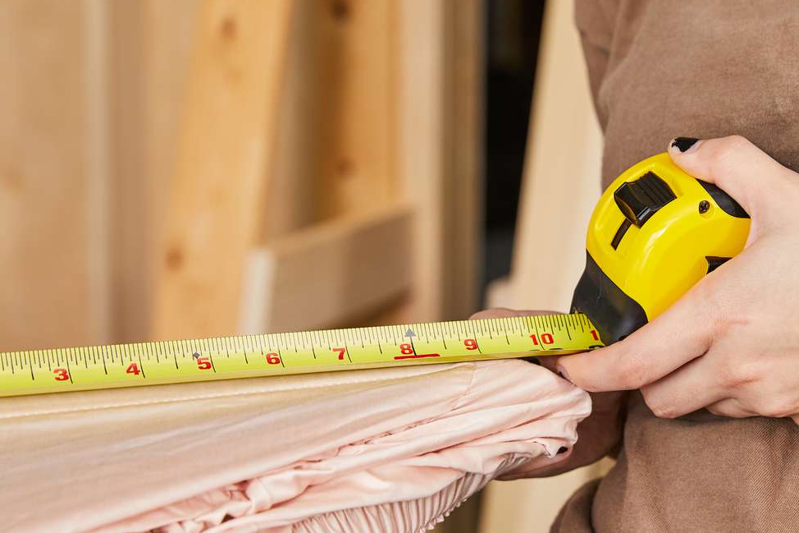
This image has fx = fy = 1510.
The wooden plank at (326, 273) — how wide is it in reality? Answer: 3.0 inches
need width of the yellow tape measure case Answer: 2.8 inches
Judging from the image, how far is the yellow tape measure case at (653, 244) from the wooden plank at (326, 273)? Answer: 21.9 inches
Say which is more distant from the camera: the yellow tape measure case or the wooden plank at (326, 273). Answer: The wooden plank
